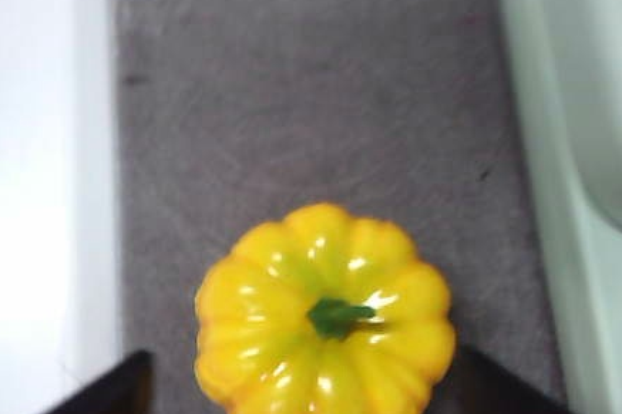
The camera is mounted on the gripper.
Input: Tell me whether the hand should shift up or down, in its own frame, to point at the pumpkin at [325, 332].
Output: The gripper should go down.
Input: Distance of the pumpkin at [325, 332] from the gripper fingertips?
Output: My estimate: 59 mm.
